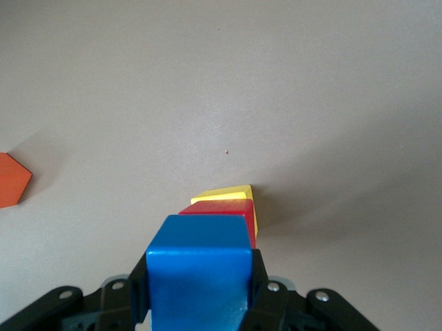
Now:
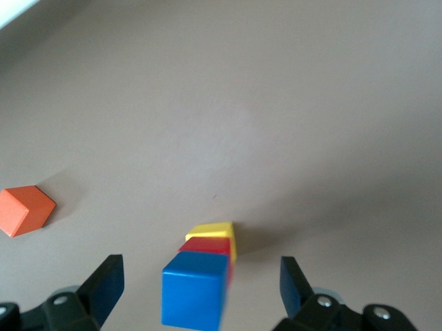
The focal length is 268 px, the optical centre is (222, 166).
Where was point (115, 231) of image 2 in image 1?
[104, 204]
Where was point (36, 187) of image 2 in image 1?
[7, 154]
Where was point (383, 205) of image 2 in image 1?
out of view
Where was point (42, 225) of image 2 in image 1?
[18, 200]
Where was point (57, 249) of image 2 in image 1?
[37, 230]
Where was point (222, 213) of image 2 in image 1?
[237, 174]
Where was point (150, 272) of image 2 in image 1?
hidden
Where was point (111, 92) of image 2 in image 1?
[91, 28]
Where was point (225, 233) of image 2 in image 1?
[243, 195]
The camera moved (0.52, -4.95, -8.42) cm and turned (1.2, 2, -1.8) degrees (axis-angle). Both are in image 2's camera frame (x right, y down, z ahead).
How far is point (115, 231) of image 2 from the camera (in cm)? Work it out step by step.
Same point in image 1: (104, 204)
Lens distortion: small
Corrected for the turn = (104, 204) rotated by (-1.2, -2, 1.8) degrees = (91, 206)
Parallax in y = 206 - 231 = -25 px
Pixels from centre = 206 - 166 = 40 px
Depth = (focal length × move down - pixels from centre × move ahead) / parallax = (268 × (-4.95) - 40 × (-8.42)) / (-25) = (-1326.6 - (-336.8)) / (-25) = -989.8 / (-25) = 39.6 cm
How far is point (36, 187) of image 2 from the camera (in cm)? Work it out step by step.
Same point in image 1: (7, 154)
Lens distortion: small
Corrected for the turn = (7, 154) rotated by (-1.2, -2, 1.8) degrees = (-8, 152)
Parallax in x = -8 - 36 = -44 px
Pixels from centre = -8 - 222 = -230 px
Depth = (focal length × move right - pixels from centre × move ahead) / parallax = (268 × 0.52 - (-230) × (-8.42)) / (-44) = (139.36 - 1936.6) / (-44) = -1797.24 / (-44) = 40.8 cm
